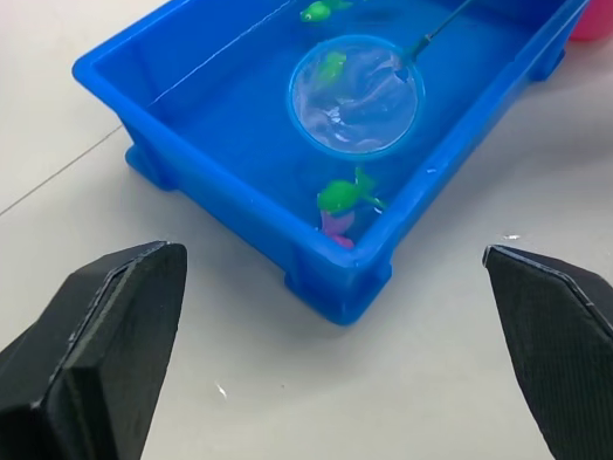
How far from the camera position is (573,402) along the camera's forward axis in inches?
2.61

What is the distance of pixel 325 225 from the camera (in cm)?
24.6

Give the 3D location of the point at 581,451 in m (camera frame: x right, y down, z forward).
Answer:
(0.040, 0.032, 0.064)

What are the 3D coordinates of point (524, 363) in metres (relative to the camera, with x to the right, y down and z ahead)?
(0.039, 0.024, 0.081)

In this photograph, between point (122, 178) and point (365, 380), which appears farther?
point (122, 178)

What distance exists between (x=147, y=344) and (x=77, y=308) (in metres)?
0.01

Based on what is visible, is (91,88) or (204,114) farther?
(204,114)

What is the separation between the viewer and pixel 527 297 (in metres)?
0.08

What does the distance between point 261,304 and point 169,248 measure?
0.15 meters

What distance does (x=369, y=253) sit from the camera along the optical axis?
0.582 ft

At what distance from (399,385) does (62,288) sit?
178 millimetres

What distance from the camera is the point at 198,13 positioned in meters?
0.26

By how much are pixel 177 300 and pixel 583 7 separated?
0.28m

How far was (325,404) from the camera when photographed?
213 millimetres

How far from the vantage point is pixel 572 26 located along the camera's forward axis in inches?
10.47

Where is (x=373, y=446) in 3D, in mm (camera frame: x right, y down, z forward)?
(30, 97, 204)

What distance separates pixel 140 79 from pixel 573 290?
25.4 cm

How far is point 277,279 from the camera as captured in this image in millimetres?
242

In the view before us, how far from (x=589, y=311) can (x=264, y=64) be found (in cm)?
28.0

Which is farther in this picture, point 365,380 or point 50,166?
point 50,166

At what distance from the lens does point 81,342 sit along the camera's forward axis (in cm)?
6.0
